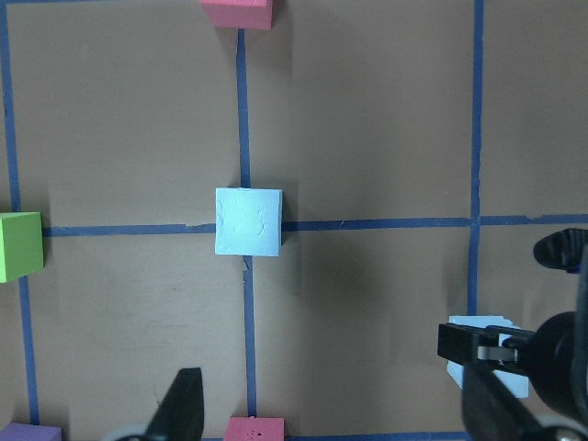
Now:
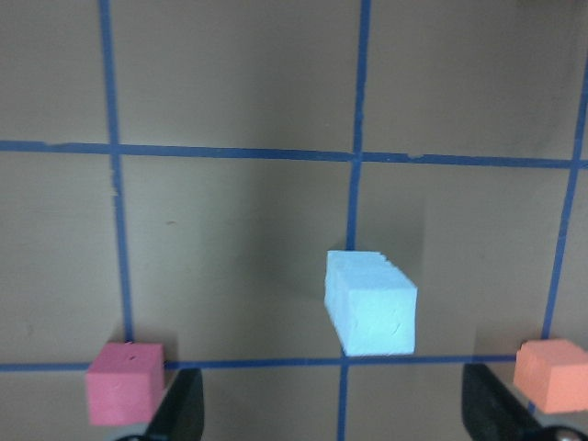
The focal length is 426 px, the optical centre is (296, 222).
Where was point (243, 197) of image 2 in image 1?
[364, 267]
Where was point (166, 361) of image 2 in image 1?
[288, 436]
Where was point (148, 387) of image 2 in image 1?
out of view
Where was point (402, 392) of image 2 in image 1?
out of view
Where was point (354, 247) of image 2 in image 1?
[476, 312]
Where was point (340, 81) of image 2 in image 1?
[456, 152]
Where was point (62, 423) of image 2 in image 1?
out of view
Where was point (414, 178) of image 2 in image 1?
[534, 241]
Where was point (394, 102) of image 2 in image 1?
[509, 168]
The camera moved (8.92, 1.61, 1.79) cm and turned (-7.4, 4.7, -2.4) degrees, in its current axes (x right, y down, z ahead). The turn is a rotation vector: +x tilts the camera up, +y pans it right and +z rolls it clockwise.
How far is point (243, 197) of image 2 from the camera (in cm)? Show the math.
Same point in image 1: (364, 267)
Lens distortion: small
Without the rotation = (364, 267) rotated by (7.4, -4.7, 2.4) degrees = (327, 214)
Disparity in x = 327 - 243 = 84 px
Pixels from centre = 327 - 296 = 31 px
Depth = (focal length · move right - pixels from centre · move ahead) / disparity = (426 · 8.92 - 31 · 1.79) / 84 = (3799.92 - 55.49) / 84 = 3744.43 / 84 = 44.6 cm
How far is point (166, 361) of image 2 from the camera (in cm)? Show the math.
Same point in image 1: (288, 436)
Lens distortion: small
Without the rotation = (288, 436) rotated by (7.4, -4.7, 2.4) degrees = (247, 371)
Disparity in x = 247 - 166 = 81 px
Pixels from centre = 247 - 296 = -49 px
Depth = (focal length · move right - pixels from centre · move ahead) / disparity = (426 · 8.92 - (-49) · 1.79) / 81 = (3799.92 - (-87.71)) / 81 = 3887.63 / 81 = 48.0 cm
